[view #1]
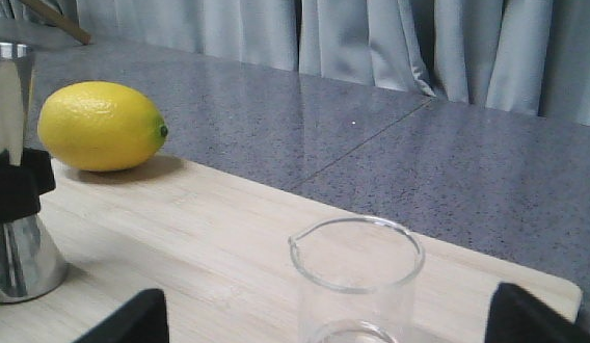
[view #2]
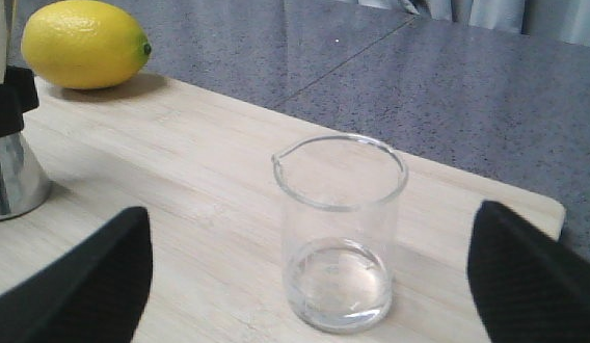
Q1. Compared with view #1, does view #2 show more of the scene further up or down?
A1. down

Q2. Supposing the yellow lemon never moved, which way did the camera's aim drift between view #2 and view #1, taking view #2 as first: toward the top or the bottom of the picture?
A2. the top

